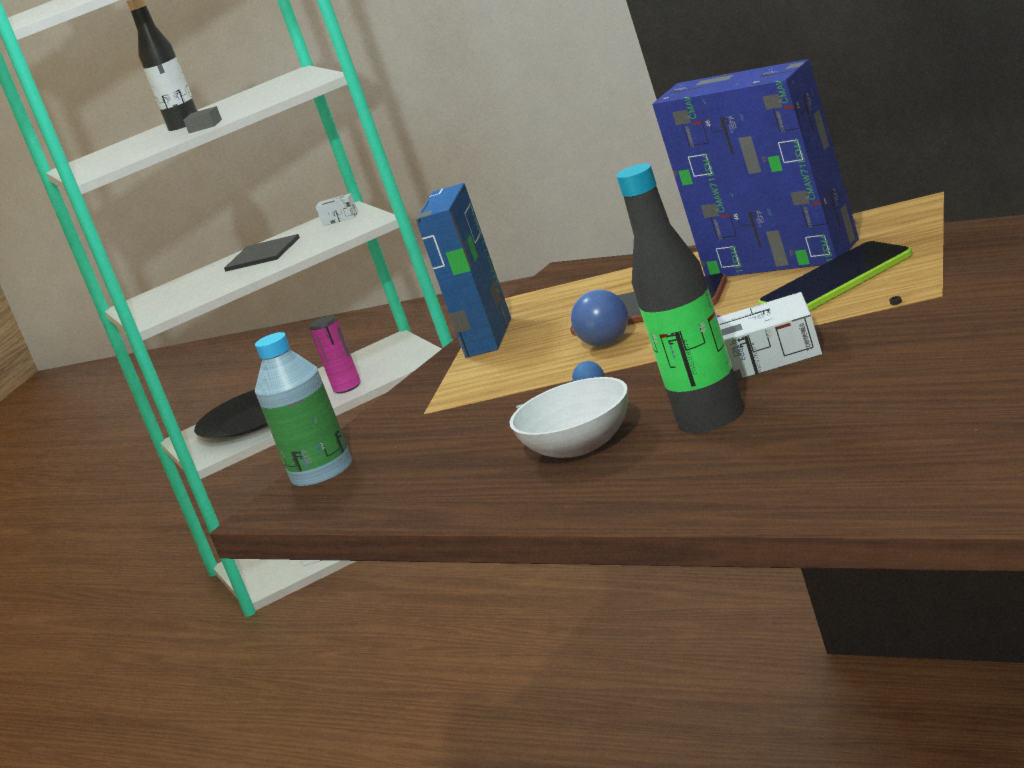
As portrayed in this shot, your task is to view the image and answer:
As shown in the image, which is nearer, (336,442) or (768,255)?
(336,442)

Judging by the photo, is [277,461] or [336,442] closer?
[336,442]

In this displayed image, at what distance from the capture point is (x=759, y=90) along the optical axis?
6.338ft

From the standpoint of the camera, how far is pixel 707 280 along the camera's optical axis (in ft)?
6.668

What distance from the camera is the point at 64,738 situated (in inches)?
130.55

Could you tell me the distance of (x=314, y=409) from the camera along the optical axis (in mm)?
1869

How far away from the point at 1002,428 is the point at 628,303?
0.592 metres

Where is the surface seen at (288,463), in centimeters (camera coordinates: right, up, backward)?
(-21.2, -7.5, -189.1)

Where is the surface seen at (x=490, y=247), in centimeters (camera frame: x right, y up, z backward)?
(-5.2, 33.1, -483.4)

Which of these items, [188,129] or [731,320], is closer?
[731,320]

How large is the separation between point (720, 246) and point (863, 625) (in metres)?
0.871

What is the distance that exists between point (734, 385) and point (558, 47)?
2941 mm

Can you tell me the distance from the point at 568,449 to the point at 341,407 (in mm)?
1842

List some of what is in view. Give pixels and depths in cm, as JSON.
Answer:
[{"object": "box", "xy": [757, 170], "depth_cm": 197.4}]

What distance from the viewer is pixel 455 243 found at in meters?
2.029

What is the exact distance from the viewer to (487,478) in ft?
5.787

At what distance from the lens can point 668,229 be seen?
1.659 metres

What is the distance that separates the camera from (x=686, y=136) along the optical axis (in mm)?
1995
